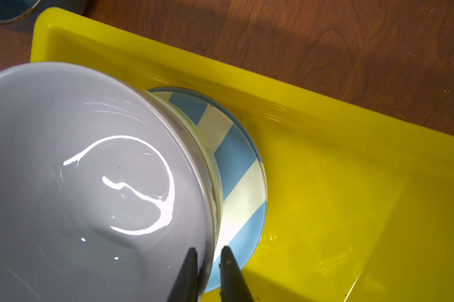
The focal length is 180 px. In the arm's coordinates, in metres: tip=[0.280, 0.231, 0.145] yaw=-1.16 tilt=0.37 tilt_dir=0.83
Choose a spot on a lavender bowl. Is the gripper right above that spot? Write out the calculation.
Lavender bowl: at (72, 192)
Going straight down, the gripper lands at: (207, 257)
Gap right in the image ≈ -0.099 m
Gap up in the image ≈ 0.020 m
Image right, in the arm's axes = (cos(yaw), sin(yaw)) = (cos(-1.16), sin(-1.16)) = (0.399, -0.917)
Image up, in the arm's axes = (-sin(yaw), cos(yaw)) = (0.917, 0.399)
Move = gap right × image right + gap up × image up = -0.099 × (0.399, -0.917) + 0.020 × (0.917, 0.399) = (-0.021, 0.099) m
Target = tip + move = (0.280, 0.231) + (-0.021, 0.099) = (0.259, 0.330) m
Distance to move = √((-0.021)² + 0.099²) = 0.101 m
Lined up (within 0.02 m)? 0.101 ≥ 0.02, so no
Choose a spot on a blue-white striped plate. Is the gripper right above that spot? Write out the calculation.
Blue-white striped plate: at (238, 163)
Going straight down, the gripper lands at: (207, 257)
Gap right in the image ≈ 0.016 m
Gap up in the image ≈ 0.031 m
Image right, in the arm's axes = (cos(yaw), sin(yaw)) = (cos(-1.16), sin(-1.16)) = (0.399, -0.917)
Image up, in the arm's axes = (-sin(yaw), cos(yaw)) = (0.917, 0.399)
Move = gap right × image right + gap up × image up = 0.016 × (0.399, -0.917) + 0.031 × (0.917, 0.399) = (0.035, -0.002) m
Target = tip + move = (0.280, 0.231) + (0.035, -0.002) = (0.315, 0.229) m
Distance to move = √(0.035² + (-0.002)²) = 0.035 m
Lined up (within 0.02 m)? 0.035 ≥ 0.02, so no
